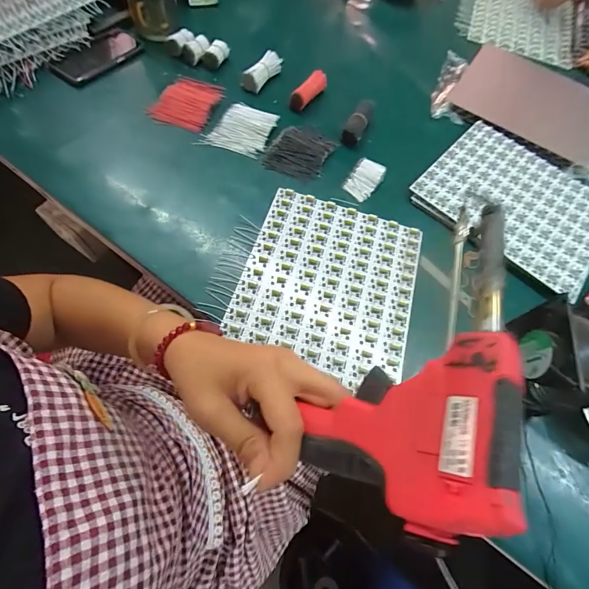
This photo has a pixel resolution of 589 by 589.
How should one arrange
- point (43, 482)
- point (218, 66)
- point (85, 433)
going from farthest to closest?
point (218, 66), point (85, 433), point (43, 482)

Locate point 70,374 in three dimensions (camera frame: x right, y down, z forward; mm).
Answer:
(-190, 68, 294)

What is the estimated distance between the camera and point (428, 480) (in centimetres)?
14.8

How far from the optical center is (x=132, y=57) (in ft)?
2.129

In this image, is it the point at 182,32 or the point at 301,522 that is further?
the point at 182,32

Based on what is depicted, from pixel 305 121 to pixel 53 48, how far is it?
0.460 metres

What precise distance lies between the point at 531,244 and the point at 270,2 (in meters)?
0.785

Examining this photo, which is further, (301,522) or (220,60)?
(220,60)

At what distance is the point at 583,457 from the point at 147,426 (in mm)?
560

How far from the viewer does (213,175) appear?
0.573m

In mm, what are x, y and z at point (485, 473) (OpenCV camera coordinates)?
(75, 71, 137)

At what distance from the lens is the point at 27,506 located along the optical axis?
1.207ft

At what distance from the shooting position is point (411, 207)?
23.32 inches

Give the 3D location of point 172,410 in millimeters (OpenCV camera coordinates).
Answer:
(-158, 150, 448)

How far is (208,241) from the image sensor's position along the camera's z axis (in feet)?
1.678

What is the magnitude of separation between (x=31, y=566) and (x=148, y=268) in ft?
1.113

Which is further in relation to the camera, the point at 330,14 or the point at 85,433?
the point at 330,14

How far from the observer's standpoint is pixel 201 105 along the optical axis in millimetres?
617

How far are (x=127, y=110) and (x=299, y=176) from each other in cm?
32.9

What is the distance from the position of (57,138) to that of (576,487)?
89.8 centimetres

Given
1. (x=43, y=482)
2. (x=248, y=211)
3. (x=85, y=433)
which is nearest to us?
(x=43, y=482)

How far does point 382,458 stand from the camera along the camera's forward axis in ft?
0.546

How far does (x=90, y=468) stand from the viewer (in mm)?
252
